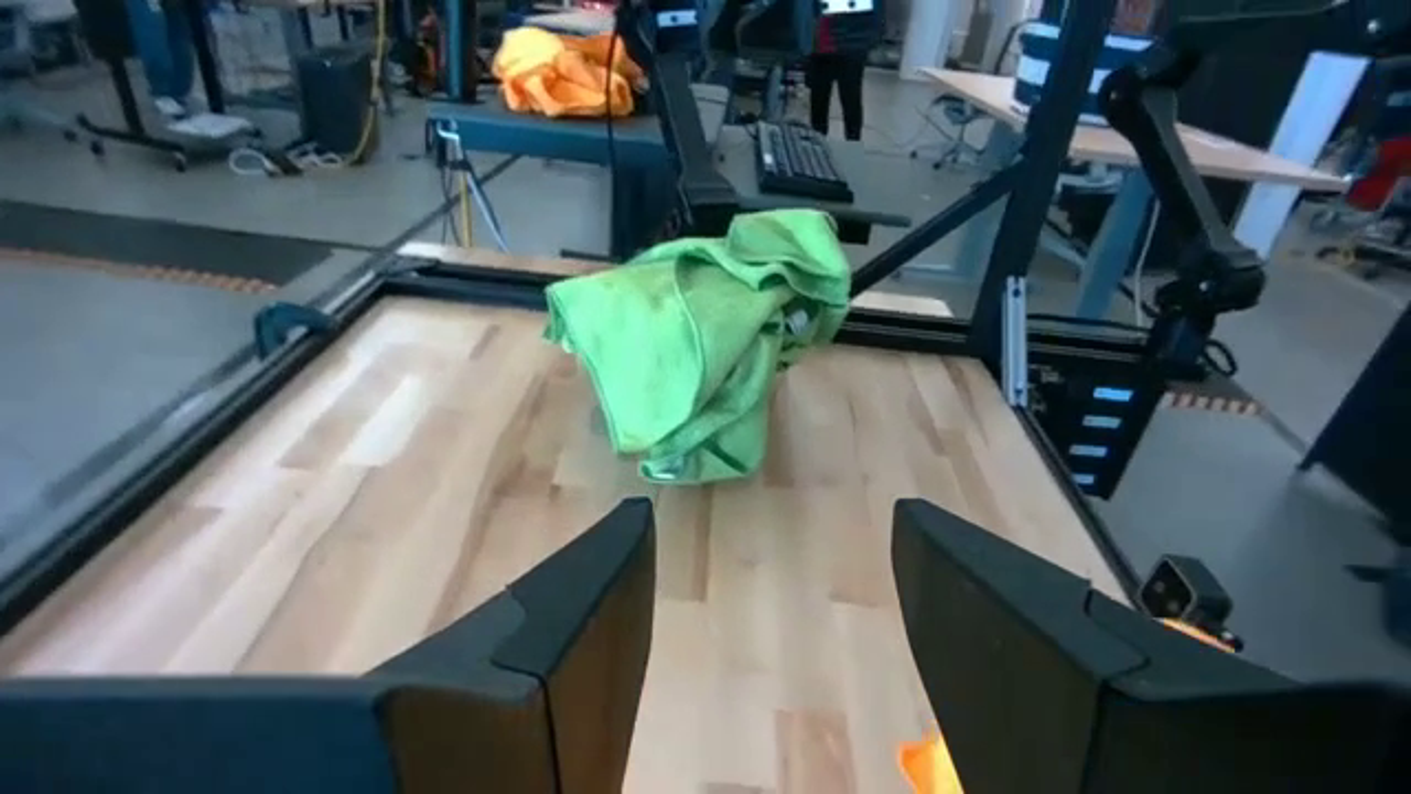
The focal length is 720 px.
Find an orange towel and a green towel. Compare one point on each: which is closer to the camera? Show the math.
Orange towel: pixel (552, 67), depth ≈ 110.4 cm
Green towel: pixel (684, 323), depth ≈ 55.0 cm
Depths: 55.0 < 110.4
Closer to the camera: green towel
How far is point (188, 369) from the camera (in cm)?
222.8
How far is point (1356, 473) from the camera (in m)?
2.27
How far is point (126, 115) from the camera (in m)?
3.91
